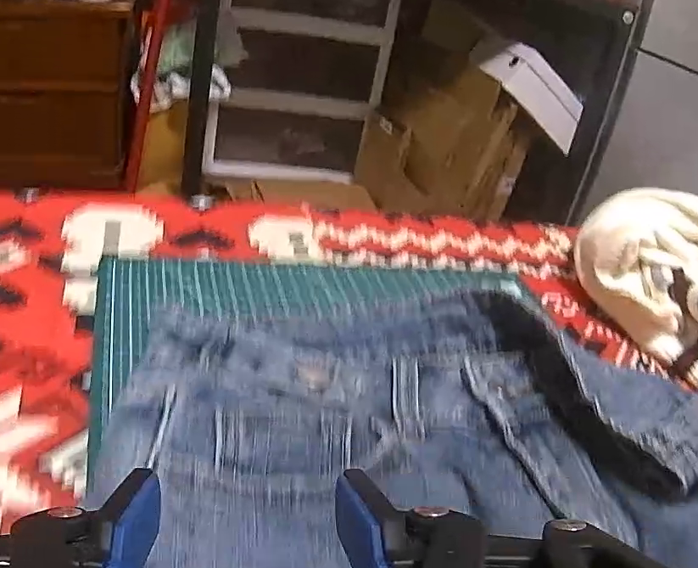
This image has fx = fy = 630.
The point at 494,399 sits 0.315m from the camera.
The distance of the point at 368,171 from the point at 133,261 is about 1.331m.
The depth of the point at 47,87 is 1.255m.
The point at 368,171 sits 1.663m from the camera.
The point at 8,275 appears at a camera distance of 0.340m.
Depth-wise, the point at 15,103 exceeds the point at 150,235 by 0.847m.
